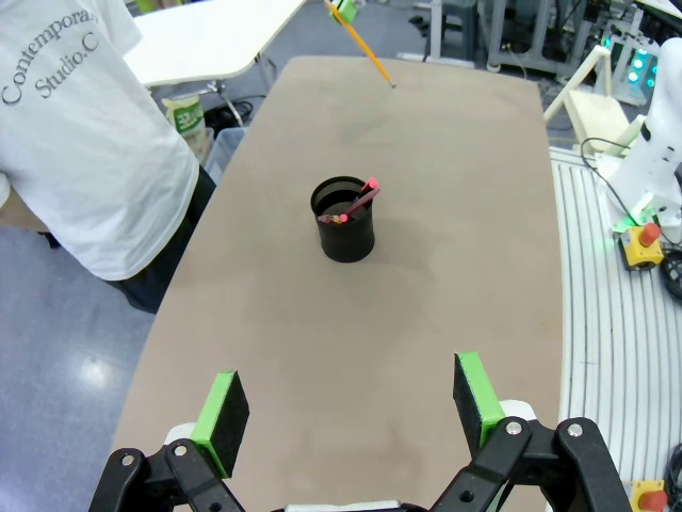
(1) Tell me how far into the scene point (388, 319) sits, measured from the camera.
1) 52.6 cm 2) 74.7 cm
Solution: 1
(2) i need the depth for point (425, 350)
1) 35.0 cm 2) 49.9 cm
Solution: 2
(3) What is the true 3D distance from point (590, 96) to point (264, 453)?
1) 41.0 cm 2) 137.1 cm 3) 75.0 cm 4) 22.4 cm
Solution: 2
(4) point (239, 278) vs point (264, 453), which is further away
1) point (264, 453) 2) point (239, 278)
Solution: 2
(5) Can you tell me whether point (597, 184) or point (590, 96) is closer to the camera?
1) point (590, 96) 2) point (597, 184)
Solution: 2
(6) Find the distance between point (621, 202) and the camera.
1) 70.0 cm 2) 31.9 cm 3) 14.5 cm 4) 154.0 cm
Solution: 1
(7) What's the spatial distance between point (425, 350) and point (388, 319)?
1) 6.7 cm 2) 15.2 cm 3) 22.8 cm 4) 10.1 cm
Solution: 1
